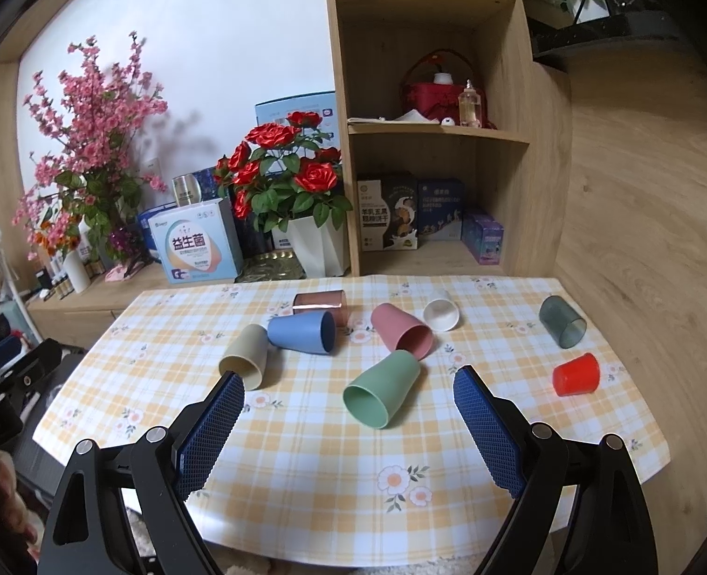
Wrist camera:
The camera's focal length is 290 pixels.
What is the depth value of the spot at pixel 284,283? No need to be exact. 71cm
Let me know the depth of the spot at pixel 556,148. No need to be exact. 50cm
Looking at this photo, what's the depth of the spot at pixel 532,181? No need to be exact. 55cm
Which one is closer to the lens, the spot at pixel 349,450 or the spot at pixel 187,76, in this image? The spot at pixel 349,450
